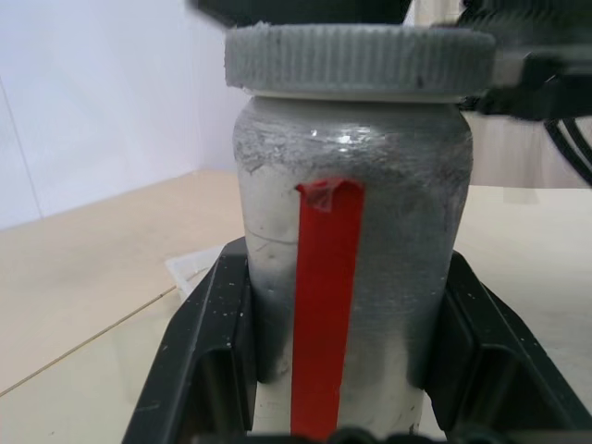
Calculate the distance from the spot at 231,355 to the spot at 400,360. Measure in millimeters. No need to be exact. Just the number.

32

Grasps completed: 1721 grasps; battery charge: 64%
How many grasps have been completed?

A total of 1721 grasps have been completed.

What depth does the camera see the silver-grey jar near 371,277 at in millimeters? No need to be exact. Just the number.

59

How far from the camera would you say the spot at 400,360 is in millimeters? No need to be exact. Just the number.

68

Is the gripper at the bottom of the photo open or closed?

The gripper is partly open, with its fingers on either side of a container.

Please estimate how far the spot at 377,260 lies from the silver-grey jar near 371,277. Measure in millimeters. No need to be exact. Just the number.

3

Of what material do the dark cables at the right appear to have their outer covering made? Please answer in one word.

Plastic

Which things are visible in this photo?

A lidded container with a red strip, black gripper fingers, dark mechanical parts with cables, a pale surface and a white wall are visible.

